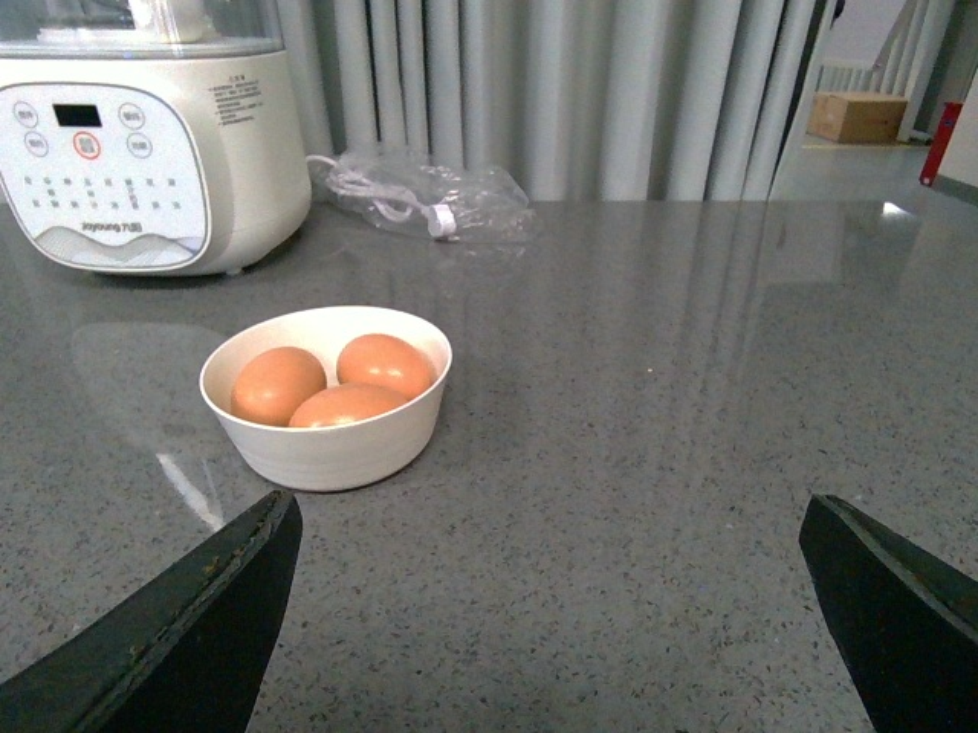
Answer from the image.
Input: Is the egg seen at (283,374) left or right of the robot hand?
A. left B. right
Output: A
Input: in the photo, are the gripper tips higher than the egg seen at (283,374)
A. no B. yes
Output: A
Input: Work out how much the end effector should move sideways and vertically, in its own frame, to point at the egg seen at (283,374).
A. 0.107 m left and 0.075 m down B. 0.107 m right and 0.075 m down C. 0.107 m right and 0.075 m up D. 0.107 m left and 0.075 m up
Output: A
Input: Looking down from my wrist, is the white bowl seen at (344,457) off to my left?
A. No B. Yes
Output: B
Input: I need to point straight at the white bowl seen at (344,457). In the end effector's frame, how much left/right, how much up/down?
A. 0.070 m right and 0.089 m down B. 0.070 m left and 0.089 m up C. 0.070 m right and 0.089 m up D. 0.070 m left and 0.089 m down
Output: D
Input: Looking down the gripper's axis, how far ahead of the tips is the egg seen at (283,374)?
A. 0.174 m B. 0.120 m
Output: A
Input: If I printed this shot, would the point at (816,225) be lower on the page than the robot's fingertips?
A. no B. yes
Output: A
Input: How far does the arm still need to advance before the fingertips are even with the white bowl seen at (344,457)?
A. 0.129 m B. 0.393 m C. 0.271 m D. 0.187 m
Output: A
